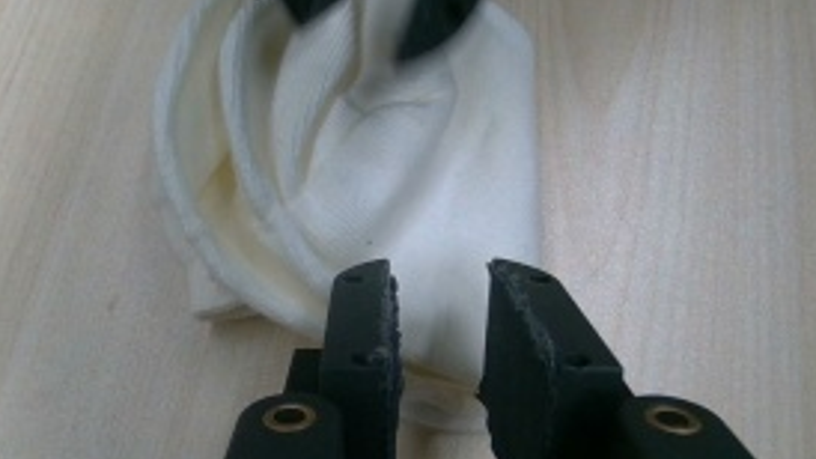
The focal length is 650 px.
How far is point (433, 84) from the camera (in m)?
0.139
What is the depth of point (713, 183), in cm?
15.4
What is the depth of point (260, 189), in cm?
11.9
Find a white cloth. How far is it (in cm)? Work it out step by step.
Location: (343, 159)
Opposite edges: (160, 92), (538, 237)
Apparent size = √((538 − 160)² + (237 − 92)²) = 405 px
True size ≈ 8.3 cm
Depth = focal length × true size / apparent size = 650 × 8.3 / 405 = 13.3 cm
